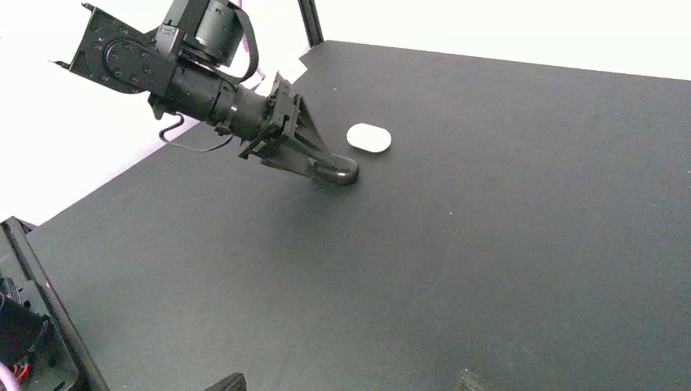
(1) The spot at (x=113, y=250): more than 88 cm from the lens or not? Answer yes or no.
Solution: no
(2) Depth-wise, how much farther is the spot at (x=188, y=186) than the spot at (x=539, y=248)? In cm, please.
Solution: 19.3 cm
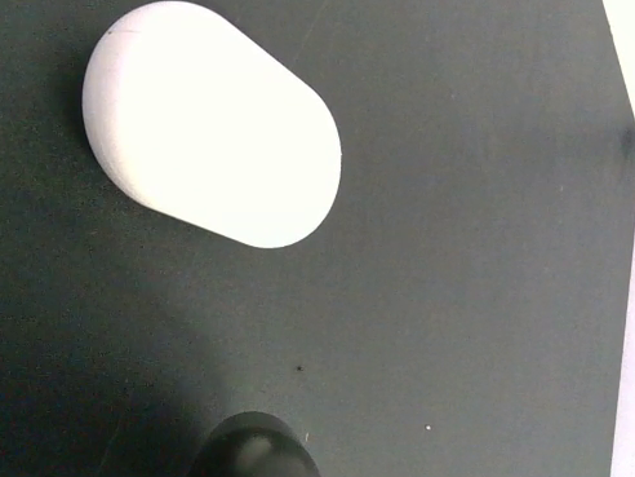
(3) The spot at (x=584, y=114): more than 21 cm from the lens or not? Answer yes or no.
Solution: yes
(4) Depth-wise, how much farther is the spot at (x=247, y=12) than the spot at (x=71, y=250)? In cm, please.
Solution: 3.7 cm
